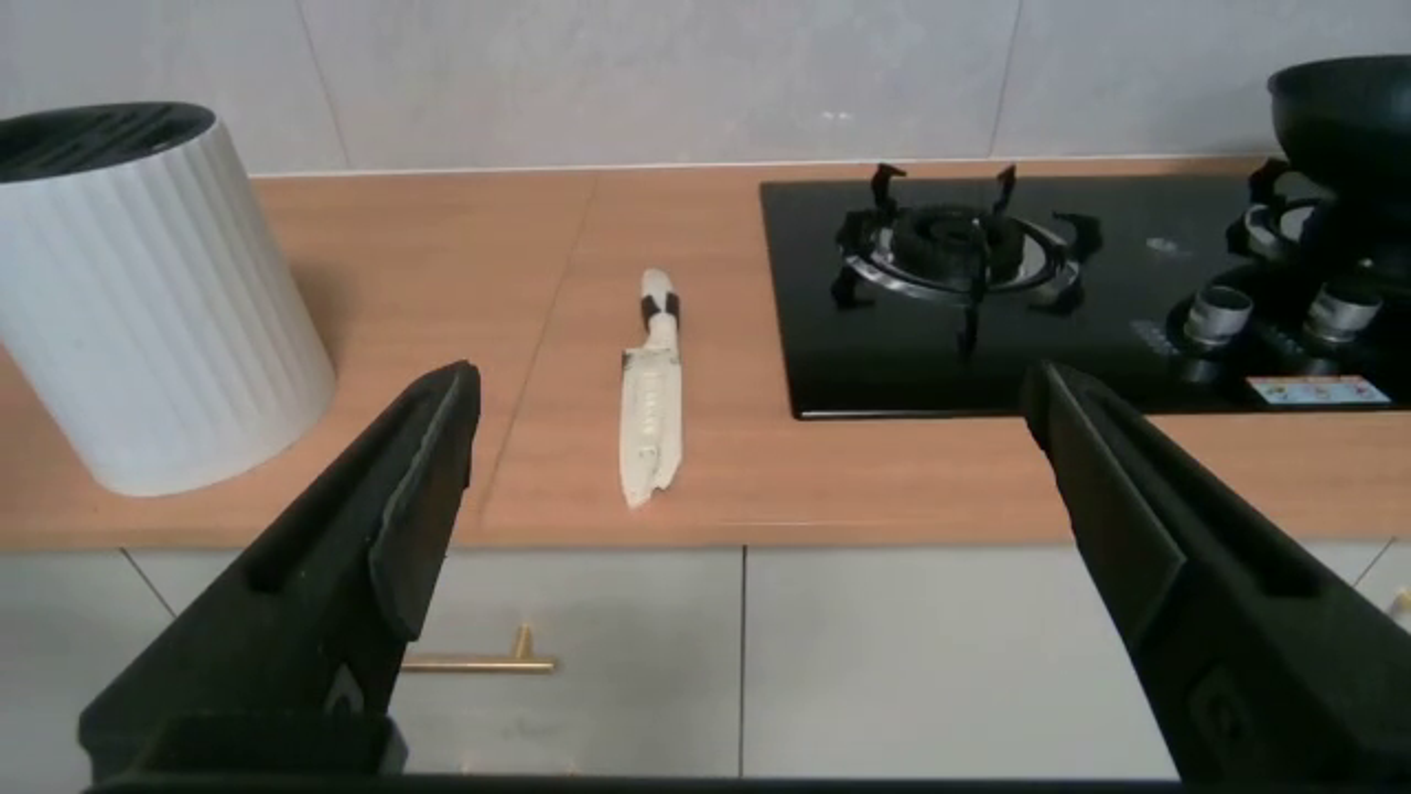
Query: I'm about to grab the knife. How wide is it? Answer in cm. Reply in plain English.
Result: The span of the knife from edge to edge is 3.8 centimetres.
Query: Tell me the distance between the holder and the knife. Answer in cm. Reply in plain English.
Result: In the real scene, the holder and the knife are separated by 29.0 centimetres, point to point.
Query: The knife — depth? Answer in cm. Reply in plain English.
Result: The camera is separated from the knife by 46.3 centimetres.
